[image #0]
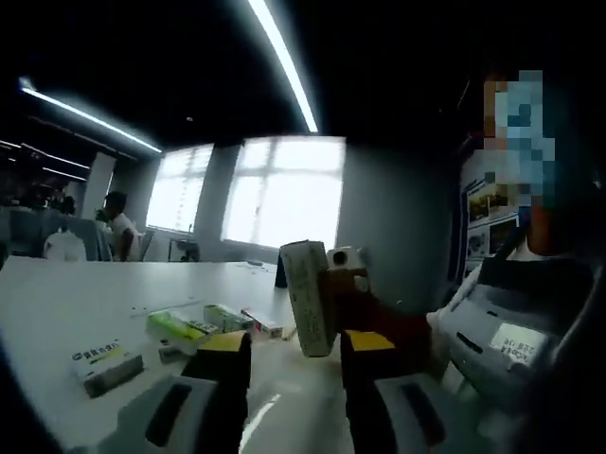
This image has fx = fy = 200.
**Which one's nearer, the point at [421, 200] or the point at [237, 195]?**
Between the point at [237, 195] and the point at [421, 200], the nearer to the camera turns out to be the point at [421, 200].

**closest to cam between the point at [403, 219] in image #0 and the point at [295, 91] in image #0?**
Measured from the camera, the closer of the point at [403, 219] in image #0 and the point at [295, 91] in image #0 is the point at [295, 91] in image #0.

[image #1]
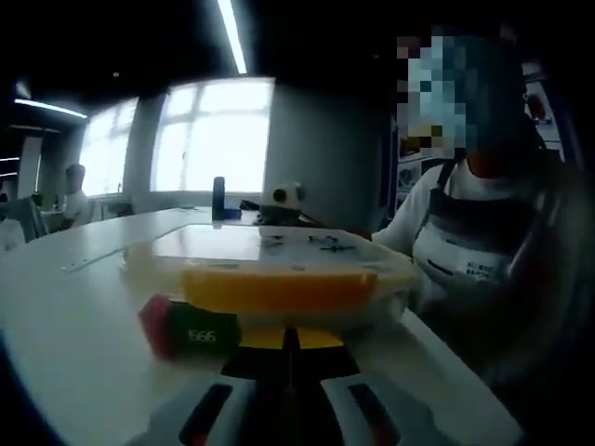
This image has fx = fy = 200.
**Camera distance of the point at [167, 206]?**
Relative to the camera, the point at [167, 206] sits at a depth of 2.41 m.

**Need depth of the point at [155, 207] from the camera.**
Along the camera's viewing axis, the point at [155, 207] is 2.39 m out.

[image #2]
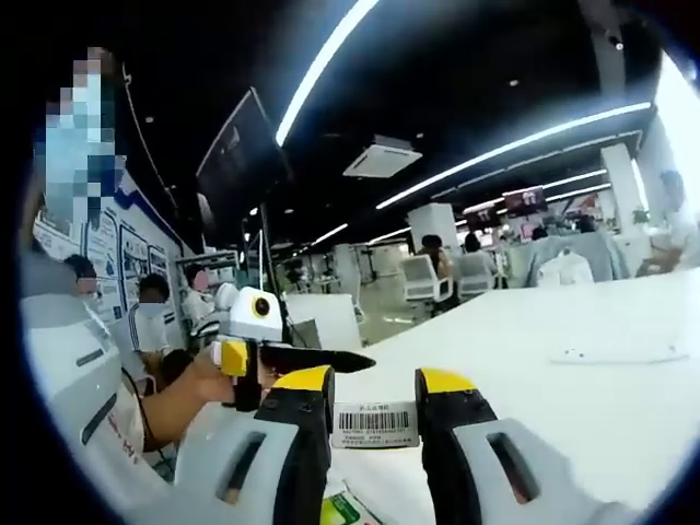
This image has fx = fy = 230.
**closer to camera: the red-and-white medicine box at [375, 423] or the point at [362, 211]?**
The red-and-white medicine box at [375, 423] and the point at [362, 211] differ in depth, and the closer of them is the red-and-white medicine box at [375, 423].

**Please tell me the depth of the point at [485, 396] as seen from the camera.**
The camera's distance to the point at [485, 396] comes out to 0.28 m.

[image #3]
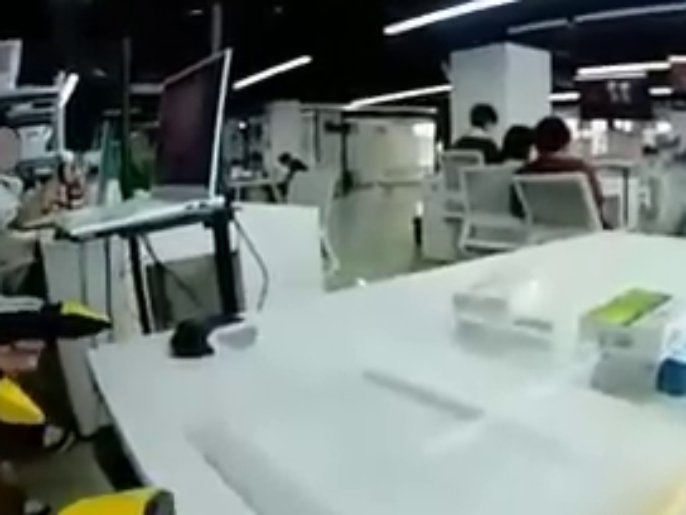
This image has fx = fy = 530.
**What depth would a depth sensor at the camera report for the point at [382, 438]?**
Measured from the camera, the point at [382, 438] is 0.37 m away.

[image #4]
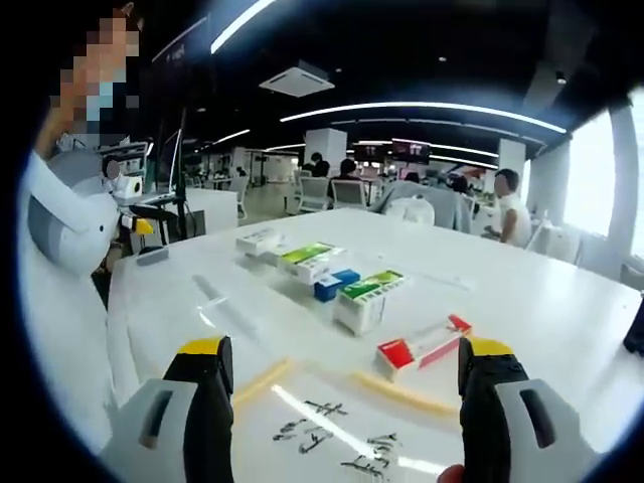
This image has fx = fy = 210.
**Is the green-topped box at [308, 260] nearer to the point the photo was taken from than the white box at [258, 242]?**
Yes

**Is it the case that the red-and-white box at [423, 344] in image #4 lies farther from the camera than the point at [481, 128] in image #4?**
No

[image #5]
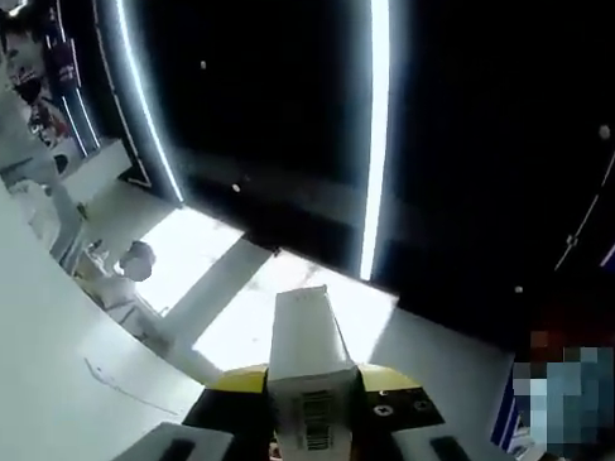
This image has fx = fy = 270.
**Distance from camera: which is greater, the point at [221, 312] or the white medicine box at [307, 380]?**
In this photo, of the point at [221, 312] and the white medicine box at [307, 380], the more distant one is the point at [221, 312].

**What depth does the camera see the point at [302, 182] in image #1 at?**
The point at [302, 182] in image #1 has a depth from the camera of 2.48 m.

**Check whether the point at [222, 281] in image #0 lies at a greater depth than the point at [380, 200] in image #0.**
No

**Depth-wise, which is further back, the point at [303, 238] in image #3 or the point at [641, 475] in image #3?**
Between the point at [303, 238] in image #3 and the point at [641, 475] in image #3, the one lying at greater depth is the point at [303, 238] in image #3.

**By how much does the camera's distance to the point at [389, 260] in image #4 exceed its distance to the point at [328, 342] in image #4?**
Along the depth axis, the point at [389, 260] in image #4 lies beyond the point at [328, 342] in image #4 by 0.28 m.

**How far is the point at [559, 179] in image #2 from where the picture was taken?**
The point at [559, 179] in image #2 appears at a camera distance of 3.77 m.

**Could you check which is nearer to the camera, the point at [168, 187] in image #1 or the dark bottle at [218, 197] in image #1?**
Comparing the point at [168, 187] in image #1 and the dark bottle at [218, 197] in image #1, the smaller distance from the camera belongs to the dark bottle at [218, 197] in image #1.

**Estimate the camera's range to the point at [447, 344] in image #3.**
Seen from the camera, the point at [447, 344] in image #3 lies at a depth of 0.55 m.

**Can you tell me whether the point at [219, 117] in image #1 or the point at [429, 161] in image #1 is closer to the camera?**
Of the point at [219, 117] in image #1 and the point at [429, 161] in image #1, the one in front from the camera's view is the point at [429, 161] in image #1.

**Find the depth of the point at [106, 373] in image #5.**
Along the camera's viewing axis, the point at [106, 373] in image #5 is 0.34 m out.

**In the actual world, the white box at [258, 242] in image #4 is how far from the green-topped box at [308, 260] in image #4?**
The Euclidean distance from the white box at [258, 242] in image #4 to the green-topped box at [308, 260] in image #4 measures 0.15 m.

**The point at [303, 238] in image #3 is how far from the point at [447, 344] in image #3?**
Measured point to point, the point at [447, 344] in image #3 and the point at [303, 238] in image #3 are 1.83 m apart.

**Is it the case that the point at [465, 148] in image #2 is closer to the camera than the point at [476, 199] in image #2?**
Yes

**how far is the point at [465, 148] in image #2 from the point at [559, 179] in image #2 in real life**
The point at [559, 179] in image #2 and the point at [465, 148] in image #2 are 2.79 m apart.

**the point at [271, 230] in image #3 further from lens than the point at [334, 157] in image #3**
No

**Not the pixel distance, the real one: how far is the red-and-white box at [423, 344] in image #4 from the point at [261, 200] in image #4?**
The estimated distance from the point at [261, 200] in image #4 to the red-and-white box at [423, 344] in image #4 is 4.93 m.

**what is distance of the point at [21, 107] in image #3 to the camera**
The distance between the lens and the point at [21, 107] in image #3 is 4.22 m.

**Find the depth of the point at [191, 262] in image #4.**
The z-distance from the camera to the point at [191, 262] in image #4 is 0.43 m.

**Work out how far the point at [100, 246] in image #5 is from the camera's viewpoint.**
The depth at the point at [100, 246] in image #5 is 3.03 m.

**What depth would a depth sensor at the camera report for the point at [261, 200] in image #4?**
The estimated depth of the point at [261, 200] in image #4 from the camera is 4.60 m.

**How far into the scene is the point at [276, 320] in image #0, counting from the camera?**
The camera's distance to the point at [276, 320] in image #0 comes out to 0.55 m.

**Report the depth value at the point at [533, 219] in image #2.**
Along the camera's viewing axis, the point at [533, 219] in image #2 is 2.54 m out.

